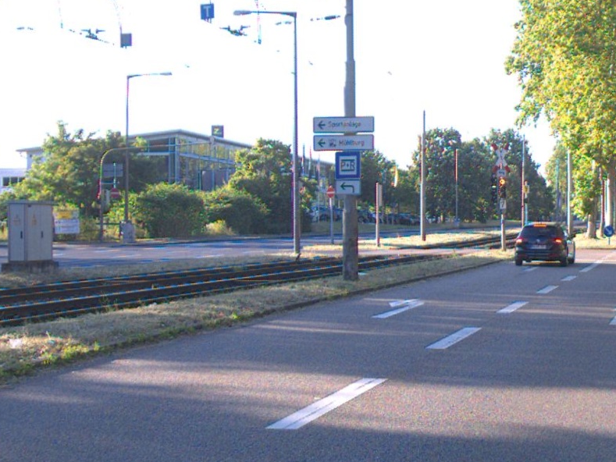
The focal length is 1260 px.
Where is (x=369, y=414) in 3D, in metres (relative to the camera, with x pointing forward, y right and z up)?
(9.90, 0.48, -1.37)

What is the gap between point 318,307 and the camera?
2149 cm

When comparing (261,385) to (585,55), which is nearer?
(261,385)

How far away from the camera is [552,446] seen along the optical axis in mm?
8453

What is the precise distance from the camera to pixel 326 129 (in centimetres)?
2859

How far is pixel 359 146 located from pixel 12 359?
1641 cm

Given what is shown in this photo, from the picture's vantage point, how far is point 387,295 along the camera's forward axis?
24.8 meters

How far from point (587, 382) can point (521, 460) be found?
4087mm

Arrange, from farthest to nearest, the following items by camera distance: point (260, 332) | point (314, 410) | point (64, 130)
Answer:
point (64, 130) → point (260, 332) → point (314, 410)

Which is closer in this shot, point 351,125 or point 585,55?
point 351,125

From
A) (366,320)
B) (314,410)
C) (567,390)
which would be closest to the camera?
(314,410)

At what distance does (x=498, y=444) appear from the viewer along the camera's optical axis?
28.2 ft

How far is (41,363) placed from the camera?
42.7 feet

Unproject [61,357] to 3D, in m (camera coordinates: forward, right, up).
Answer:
(13.36, -2.48, -1.24)

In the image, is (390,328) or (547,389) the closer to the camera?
(547,389)

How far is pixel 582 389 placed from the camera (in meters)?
11.1

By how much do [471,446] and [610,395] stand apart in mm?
2921

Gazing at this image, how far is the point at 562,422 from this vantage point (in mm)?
9348

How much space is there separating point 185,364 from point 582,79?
6077cm

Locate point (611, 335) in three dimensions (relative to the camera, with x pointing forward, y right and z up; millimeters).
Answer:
(16493, 4033, -1342)

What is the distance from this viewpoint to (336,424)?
945 cm

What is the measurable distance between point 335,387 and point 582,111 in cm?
6443

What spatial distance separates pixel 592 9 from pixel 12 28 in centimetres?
4769
